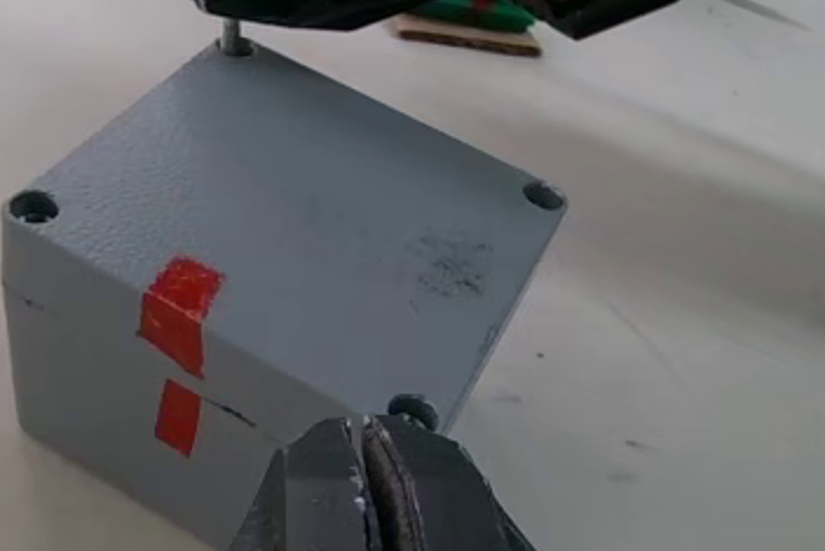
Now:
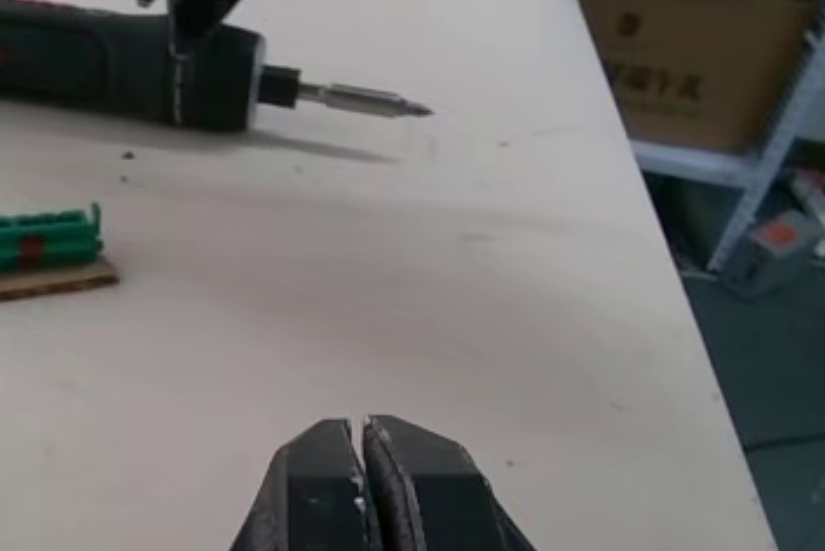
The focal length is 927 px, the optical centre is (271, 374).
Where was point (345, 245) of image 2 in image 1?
[745, 83]
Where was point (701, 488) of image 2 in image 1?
out of view
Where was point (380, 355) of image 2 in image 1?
[764, 176]
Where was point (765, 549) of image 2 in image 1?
out of view
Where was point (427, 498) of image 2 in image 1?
on the gripper
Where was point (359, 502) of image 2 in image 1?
on the gripper
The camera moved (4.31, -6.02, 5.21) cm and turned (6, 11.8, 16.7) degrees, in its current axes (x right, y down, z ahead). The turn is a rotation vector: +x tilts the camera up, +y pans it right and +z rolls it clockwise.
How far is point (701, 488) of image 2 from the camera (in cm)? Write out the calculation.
In image 1: out of view, so can't triangulate
Estimated depth ≈ 25.2 cm
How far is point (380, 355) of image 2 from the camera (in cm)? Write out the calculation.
In image 1: (764, 176)
Lens distortion: small
Corrected for the turn = (764, 176) rotated by (-6, -11.8, -16.7) degrees = (480, 192)
Parallax in y = 192 − 355 = -163 px
Pixels from centre = 192 − 374 = -182 px
Depth = (focal length × move down − pixels from centre × move ahead) / parallax = (927 × (-6.02) − (-182) × 5.21) / (-163) = (-5580.54 − (-948.22)) / (-163) = -4632.32 / (-163) = 28.4 cm
